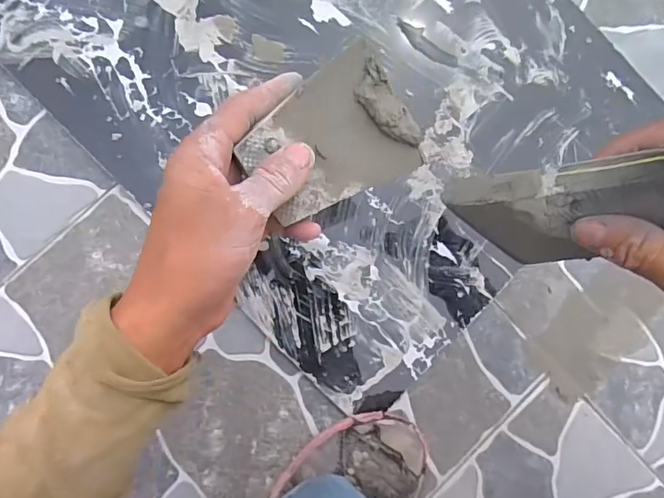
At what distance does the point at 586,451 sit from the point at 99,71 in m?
0.566

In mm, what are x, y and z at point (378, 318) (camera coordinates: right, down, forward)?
(42, 63, 445)

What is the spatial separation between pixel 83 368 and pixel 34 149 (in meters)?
0.288

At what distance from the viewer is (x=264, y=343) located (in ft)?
1.453

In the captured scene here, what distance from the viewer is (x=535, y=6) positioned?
47.4cm

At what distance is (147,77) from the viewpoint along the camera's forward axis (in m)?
0.441

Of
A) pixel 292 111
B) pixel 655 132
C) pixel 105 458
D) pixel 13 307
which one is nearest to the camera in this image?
pixel 655 132

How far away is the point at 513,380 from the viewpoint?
0.464 m

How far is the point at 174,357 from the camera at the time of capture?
26.1cm

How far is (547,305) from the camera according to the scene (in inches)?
18.47

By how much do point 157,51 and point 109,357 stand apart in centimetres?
31.3

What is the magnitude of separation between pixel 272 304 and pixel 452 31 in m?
0.305

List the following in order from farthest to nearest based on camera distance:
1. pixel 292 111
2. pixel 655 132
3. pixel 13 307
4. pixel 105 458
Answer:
pixel 13 307
pixel 292 111
pixel 105 458
pixel 655 132

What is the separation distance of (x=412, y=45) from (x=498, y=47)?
83 mm

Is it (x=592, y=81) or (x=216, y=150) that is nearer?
(x=216, y=150)

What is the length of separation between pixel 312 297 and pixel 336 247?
5.0 centimetres

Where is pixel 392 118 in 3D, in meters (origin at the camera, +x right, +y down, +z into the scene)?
(0.034, -0.075, 0.281)

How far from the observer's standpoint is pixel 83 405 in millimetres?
234

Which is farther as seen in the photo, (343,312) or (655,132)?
(343,312)

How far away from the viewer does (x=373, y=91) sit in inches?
11.01

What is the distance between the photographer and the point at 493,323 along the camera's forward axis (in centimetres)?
46.1

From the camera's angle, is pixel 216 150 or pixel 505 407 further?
pixel 505 407

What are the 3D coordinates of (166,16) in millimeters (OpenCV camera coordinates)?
(-149, -210, 444)
